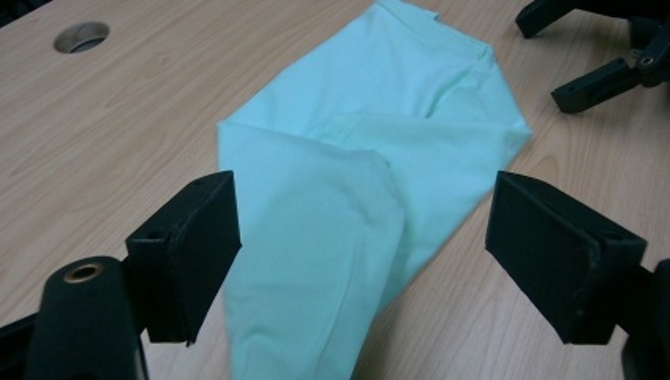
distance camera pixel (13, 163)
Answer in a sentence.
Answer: The camera is 235 mm from pixel (13, 163).
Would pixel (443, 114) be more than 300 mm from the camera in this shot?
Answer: no
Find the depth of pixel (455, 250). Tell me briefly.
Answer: Close to 187 mm.
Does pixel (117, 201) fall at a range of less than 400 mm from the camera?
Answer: yes
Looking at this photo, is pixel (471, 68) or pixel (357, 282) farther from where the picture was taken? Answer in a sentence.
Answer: It's pixel (471, 68).
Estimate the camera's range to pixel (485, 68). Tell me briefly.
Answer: Approximately 257 mm.
